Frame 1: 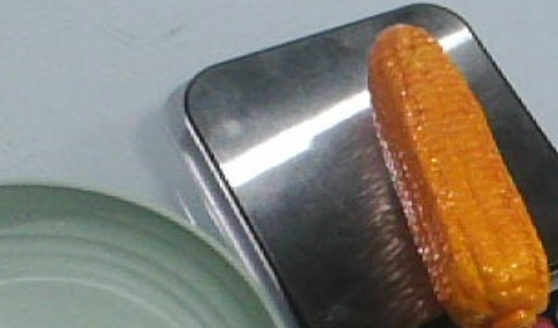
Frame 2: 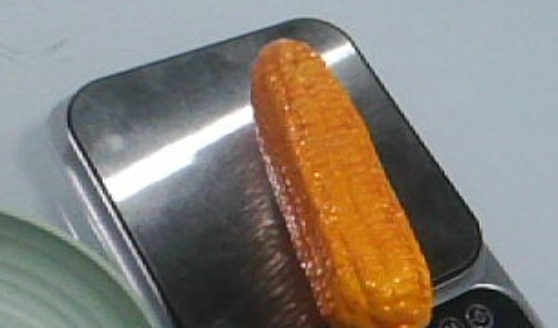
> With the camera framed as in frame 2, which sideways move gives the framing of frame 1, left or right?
Left
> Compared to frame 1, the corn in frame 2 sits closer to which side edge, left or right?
Left
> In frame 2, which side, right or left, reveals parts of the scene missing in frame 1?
Right
